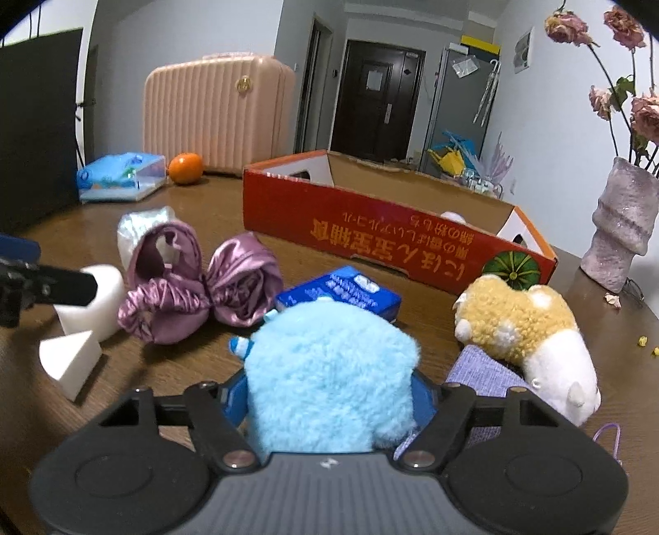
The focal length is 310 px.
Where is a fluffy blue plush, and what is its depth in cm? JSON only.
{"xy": [330, 371], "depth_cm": 11.5}
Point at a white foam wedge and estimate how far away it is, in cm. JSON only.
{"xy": [70, 362], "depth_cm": 12.5}
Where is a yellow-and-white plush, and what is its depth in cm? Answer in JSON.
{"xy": [523, 329], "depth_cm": 18.2}
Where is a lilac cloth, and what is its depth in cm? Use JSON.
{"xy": [482, 371], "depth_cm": 15.6}
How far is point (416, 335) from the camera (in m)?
0.225
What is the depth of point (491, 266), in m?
0.252
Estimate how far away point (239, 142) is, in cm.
47.8
